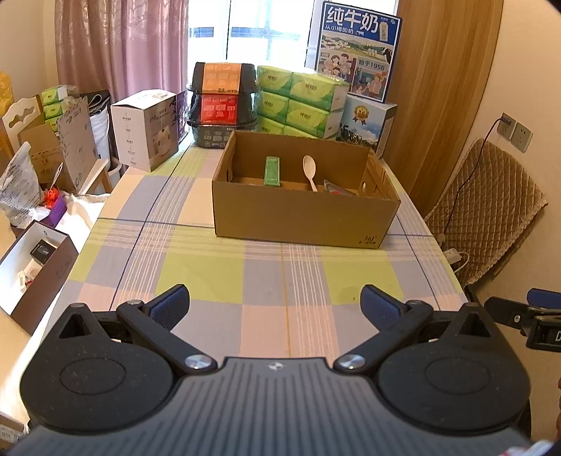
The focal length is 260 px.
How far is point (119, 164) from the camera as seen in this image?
5.062 feet

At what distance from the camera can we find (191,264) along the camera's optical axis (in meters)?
0.45

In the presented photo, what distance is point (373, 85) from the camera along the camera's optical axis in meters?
0.65

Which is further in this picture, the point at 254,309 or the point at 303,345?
the point at 254,309

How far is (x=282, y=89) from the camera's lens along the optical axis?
0.68m

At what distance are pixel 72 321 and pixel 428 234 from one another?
26.98 inches

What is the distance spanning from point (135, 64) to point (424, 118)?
1.61 metres

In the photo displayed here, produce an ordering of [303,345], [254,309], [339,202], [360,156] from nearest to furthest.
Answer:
1. [303,345]
2. [254,309]
3. [339,202]
4. [360,156]

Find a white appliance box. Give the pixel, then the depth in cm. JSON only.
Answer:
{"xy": [145, 129], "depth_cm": 55.5}

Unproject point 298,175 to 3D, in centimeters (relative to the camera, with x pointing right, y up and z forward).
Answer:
(5.8, 12.1, 65.0)

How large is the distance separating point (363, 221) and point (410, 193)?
77.0 cm

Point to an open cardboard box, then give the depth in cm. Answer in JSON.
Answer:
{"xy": [301, 218], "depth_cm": 46.6}

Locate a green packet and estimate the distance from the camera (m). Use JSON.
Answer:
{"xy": [271, 170], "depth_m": 0.547}

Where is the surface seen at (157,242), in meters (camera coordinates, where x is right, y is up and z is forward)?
(-0.231, -0.037, 0.474)

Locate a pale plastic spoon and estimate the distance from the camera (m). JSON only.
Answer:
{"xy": [309, 171], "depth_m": 0.595}

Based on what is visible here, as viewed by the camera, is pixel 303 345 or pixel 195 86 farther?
pixel 195 86

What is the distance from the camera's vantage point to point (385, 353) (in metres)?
0.06

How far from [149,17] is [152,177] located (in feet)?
4.16

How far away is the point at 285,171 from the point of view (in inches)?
25.29

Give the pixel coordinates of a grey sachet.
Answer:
(336,187)

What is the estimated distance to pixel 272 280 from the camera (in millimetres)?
444

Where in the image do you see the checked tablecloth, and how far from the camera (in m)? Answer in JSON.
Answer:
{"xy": [210, 274], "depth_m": 0.438}

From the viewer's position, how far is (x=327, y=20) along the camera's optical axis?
0.57 metres
